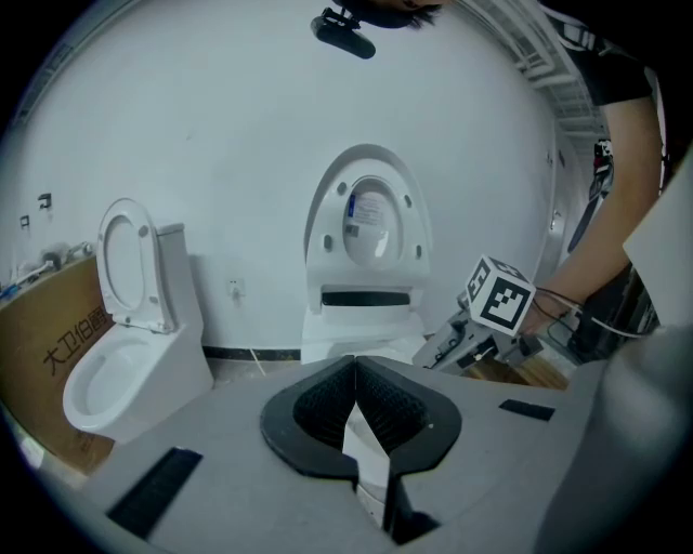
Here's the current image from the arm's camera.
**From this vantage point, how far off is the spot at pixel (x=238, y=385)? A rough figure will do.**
6 cm

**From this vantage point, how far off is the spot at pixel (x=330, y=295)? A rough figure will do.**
50 cm

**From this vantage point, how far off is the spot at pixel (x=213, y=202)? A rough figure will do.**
48 cm

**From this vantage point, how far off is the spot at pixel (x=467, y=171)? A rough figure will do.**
66 cm

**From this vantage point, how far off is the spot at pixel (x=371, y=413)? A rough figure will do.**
8 cm

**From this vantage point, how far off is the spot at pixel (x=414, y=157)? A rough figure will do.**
59 cm

